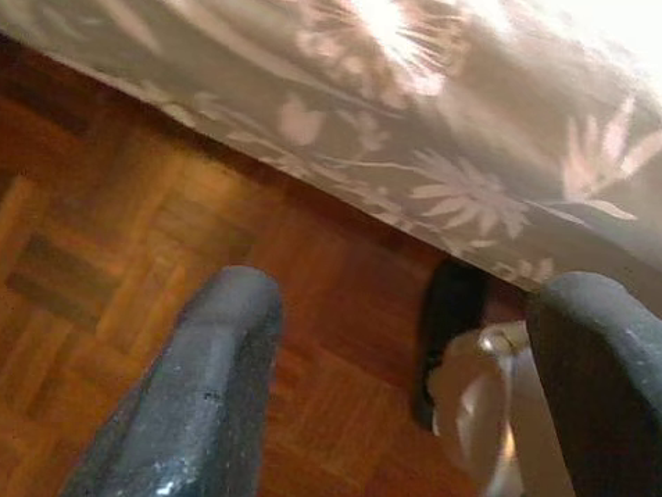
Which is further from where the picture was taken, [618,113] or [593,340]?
[618,113]

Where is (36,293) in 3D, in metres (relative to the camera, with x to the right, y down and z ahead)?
(-0.361, 0.056, 0.705)

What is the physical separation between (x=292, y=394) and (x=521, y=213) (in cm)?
45.5

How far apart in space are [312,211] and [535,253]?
0.365 m

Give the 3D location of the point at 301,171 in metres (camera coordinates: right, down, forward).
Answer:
(-0.020, -0.053, 0.387)

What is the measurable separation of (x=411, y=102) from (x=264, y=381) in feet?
0.697

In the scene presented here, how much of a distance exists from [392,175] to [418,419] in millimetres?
414

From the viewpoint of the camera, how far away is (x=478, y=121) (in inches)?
10.47

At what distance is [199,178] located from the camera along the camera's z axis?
686mm

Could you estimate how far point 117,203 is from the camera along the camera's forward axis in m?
0.697

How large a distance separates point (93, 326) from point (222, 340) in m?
0.686

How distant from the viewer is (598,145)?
0.821 feet

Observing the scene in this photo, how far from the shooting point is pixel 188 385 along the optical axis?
65mm

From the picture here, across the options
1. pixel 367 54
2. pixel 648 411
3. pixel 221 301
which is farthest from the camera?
pixel 367 54

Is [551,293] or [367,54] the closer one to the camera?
[551,293]

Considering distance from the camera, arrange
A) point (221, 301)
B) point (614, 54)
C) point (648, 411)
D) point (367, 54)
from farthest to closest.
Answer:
1. point (367, 54)
2. point (614, 54)
3. point (221, 301)
4. point (648, 411)

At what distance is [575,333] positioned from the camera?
0.273 ft

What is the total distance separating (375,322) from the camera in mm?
670

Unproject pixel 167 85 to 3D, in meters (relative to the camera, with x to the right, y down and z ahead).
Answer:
(-0.098, -0.098, 0.343)

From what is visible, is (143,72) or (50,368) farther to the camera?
(50,368)

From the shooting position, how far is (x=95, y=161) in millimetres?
701

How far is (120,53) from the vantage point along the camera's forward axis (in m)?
0.332

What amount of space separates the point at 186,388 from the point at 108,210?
68.5 cm
